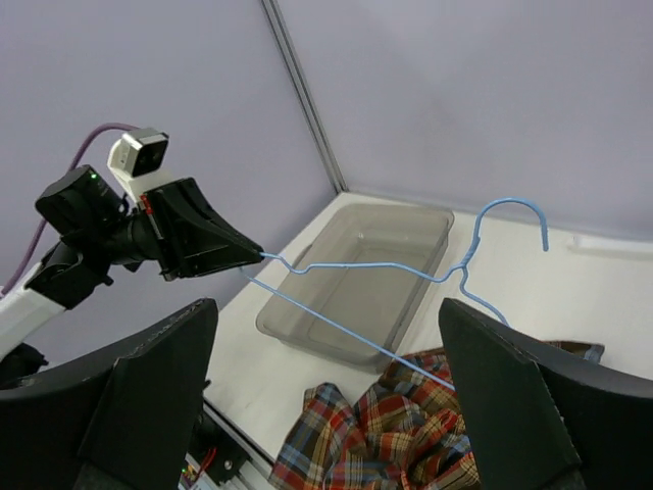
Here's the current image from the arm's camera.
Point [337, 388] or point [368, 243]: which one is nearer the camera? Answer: Point [337, 388].
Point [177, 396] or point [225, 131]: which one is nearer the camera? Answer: Point [177, 396].
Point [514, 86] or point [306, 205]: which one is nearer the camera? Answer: Point [514, 86].
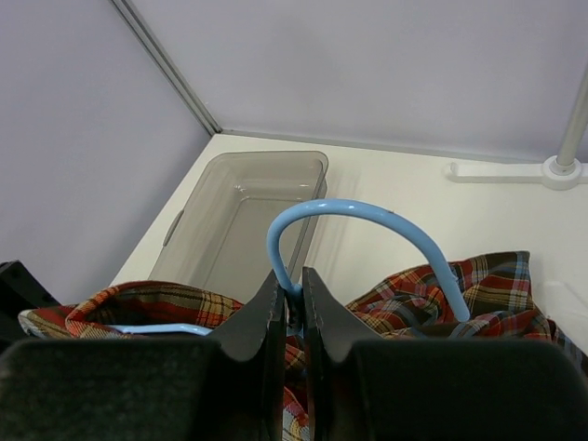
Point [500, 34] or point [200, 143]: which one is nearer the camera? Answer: Point [500, 34].
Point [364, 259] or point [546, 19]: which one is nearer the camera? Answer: Point [546, 19].
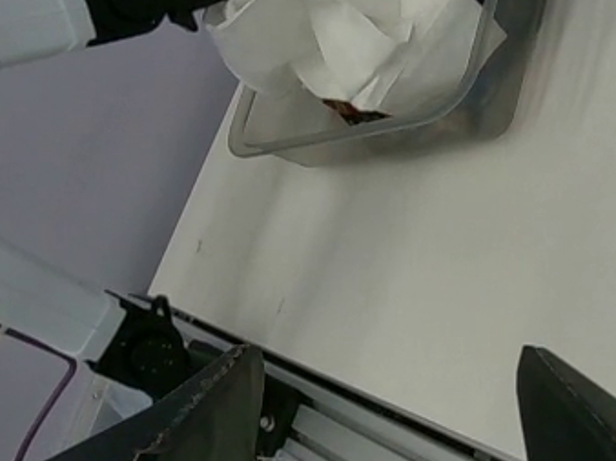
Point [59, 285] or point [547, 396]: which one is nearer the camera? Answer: Point [547, 396].
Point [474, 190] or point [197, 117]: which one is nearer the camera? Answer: Point [474, 190].
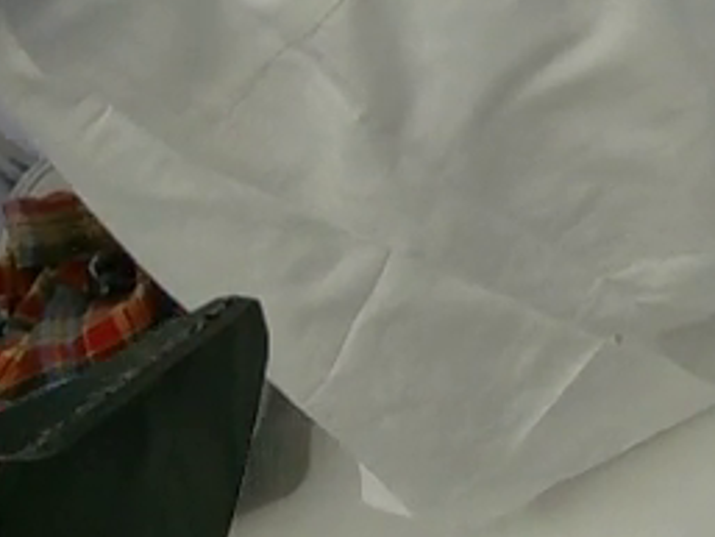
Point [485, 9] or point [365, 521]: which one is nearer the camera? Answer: Point [485, 9].
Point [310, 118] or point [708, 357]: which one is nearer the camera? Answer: Point [310, 118].
